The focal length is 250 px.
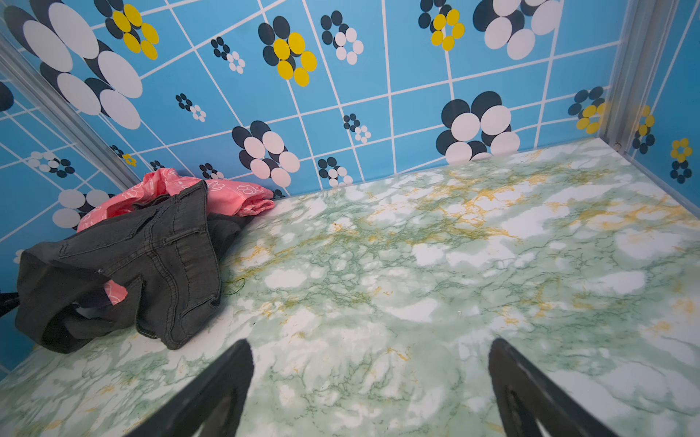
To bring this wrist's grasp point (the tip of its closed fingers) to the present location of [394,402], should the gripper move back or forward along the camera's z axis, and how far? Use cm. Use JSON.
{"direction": "forward", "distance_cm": 14.6}

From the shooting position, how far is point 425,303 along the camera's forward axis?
1.000 ft

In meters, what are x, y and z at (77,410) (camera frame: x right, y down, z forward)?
(-0.416, 0.265, 0.351)

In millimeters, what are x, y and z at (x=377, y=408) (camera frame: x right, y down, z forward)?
(9, 182, 241)

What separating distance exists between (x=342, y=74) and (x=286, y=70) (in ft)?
0.391

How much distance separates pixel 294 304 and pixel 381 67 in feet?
1.401

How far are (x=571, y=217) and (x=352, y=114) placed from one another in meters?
0.420

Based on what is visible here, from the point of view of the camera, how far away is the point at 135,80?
0.558m

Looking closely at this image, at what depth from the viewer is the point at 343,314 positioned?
32.9 cm

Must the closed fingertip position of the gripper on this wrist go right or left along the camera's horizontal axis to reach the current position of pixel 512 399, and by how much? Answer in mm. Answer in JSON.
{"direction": "right", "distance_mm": 46}

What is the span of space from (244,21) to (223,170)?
355 mm

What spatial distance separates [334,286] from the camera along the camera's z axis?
1.211 ft

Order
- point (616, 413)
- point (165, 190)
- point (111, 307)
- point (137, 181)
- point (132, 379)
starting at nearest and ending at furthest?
point (616, 413)
point (132, 379)
point (111, 307)
point (165, 190)
point (137, 181)

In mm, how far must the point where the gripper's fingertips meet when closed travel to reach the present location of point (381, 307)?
237

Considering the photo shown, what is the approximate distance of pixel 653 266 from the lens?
0.846ft

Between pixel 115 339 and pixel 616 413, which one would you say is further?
pixel 115 339

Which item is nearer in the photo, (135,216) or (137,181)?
(135,216)

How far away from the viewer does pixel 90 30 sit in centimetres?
50.8

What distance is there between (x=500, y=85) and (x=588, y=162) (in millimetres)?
193

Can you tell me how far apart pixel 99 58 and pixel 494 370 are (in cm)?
86.4

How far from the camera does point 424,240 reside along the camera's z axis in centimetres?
38.2

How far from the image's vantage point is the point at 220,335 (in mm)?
368

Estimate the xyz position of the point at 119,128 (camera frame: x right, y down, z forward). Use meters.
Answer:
(-0.654, -0.206, 0.641)

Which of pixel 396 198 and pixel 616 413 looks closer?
pixel 616 413

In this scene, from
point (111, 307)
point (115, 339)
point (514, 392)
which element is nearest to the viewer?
point (514, 392)

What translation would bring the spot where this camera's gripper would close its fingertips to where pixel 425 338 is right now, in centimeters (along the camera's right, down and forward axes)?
(6.5, 8.3, 18.1)

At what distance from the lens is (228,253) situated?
52.4 cm
